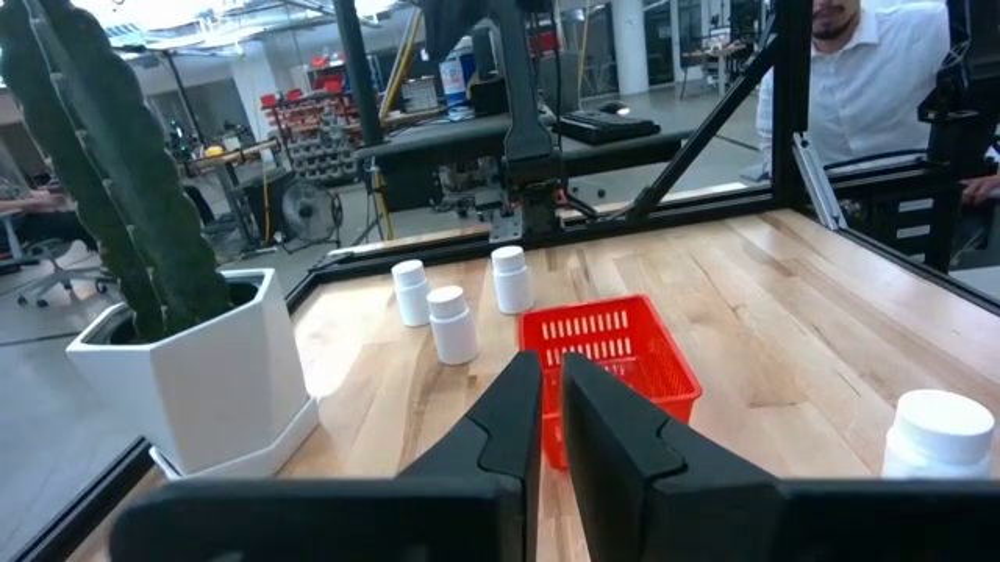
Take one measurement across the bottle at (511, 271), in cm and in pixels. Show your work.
True size ≈ 7.9 cm
Endpoints: (508, 246), (516, 313)
Apparent size = √((516 − 508)² + (313 − 246)²) = 67 px
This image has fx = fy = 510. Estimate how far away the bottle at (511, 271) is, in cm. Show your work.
Distance = focal length × true size ÷ apparent size = 510 × 7.9 ÷ 67 = 60.1 cm
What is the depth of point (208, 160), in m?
3.501
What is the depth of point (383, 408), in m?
0.461
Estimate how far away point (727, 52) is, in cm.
364.0
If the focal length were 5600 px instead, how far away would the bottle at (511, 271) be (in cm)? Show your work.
Distance = focal length × true size ÷ apparent size = 5600 × 7.9 ÷ 67 = 660.3 cm
